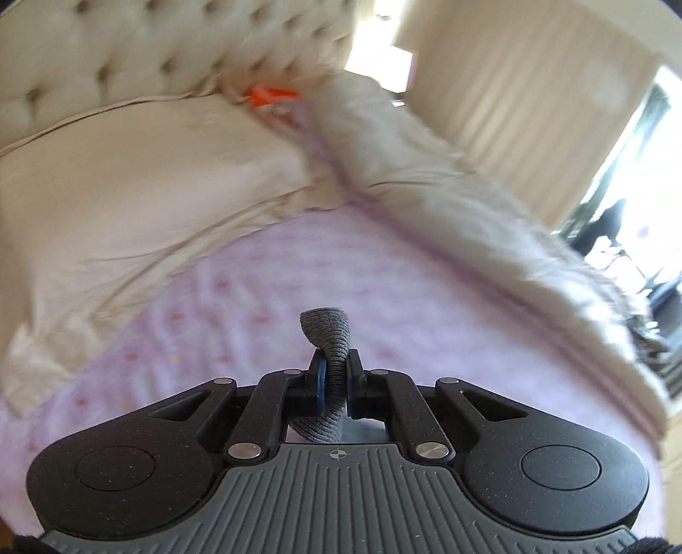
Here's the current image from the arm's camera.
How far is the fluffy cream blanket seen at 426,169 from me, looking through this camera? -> Approximately 80.4 cm.
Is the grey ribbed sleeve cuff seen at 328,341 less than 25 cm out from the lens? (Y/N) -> Y.
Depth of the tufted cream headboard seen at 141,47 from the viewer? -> Approximately 41.6 cm.
